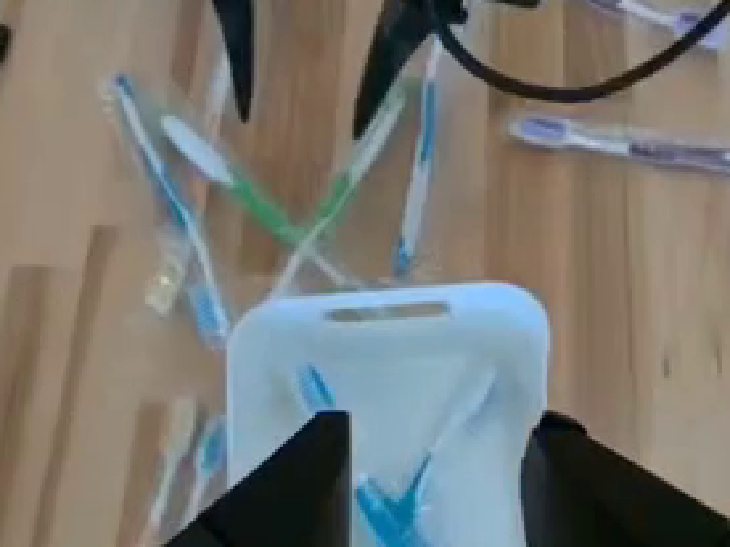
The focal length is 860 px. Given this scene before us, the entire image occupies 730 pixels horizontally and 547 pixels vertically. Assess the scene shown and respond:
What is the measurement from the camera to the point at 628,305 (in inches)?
17.65

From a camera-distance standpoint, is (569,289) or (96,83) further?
(96,83)

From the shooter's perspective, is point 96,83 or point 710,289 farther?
point 96,83

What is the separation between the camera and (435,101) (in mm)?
502

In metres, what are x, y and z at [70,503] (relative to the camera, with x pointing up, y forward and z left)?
(-0.117, 0.430, 0.150)

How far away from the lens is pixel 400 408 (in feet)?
1.405

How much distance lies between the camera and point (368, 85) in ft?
1.313

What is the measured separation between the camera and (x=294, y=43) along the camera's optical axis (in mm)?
526

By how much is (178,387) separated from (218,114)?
16.5 centimetres

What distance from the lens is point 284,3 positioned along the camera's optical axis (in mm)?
538

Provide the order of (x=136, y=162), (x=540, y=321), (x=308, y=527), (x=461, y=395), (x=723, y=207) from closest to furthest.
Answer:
(x=308, y=527) → (x=540, y=321) → (x=461, y=395) → (x=723, y=207) → (x=136, y=162)

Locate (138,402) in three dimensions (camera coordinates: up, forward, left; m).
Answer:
(-0.068, 0.447, 0.119)

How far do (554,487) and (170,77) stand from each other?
18.70 inches

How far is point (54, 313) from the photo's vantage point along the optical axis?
0.470m

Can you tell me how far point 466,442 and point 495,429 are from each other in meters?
0.016

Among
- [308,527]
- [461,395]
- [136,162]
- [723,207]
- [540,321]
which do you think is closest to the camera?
[308,527]

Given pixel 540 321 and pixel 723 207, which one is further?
pixel 723 207

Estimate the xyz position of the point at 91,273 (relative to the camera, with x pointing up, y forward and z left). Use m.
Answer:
(0.000, 0.478, 0.153)

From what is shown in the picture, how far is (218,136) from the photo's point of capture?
1.650 ft

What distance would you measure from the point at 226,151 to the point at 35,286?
13.1 centimetres

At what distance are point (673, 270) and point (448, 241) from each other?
0.390ft

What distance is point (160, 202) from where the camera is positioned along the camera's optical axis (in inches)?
19.27

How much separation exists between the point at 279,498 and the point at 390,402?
354mm
